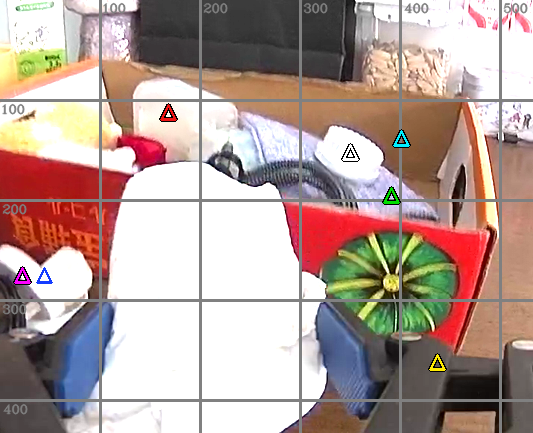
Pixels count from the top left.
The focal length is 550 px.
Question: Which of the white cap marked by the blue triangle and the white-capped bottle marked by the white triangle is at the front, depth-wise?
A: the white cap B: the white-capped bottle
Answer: A

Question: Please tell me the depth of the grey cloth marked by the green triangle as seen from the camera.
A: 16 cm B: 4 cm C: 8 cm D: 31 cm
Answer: D

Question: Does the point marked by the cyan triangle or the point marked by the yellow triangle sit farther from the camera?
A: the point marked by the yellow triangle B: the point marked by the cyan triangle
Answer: B

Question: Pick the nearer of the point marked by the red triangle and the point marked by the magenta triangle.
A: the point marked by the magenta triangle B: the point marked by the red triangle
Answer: A

